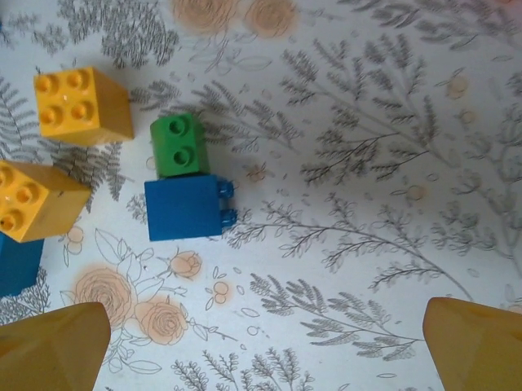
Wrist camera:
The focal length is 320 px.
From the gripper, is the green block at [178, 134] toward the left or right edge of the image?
left

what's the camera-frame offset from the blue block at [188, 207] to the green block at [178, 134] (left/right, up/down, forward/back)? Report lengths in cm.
left 0.5, up 3.7, back 0.0

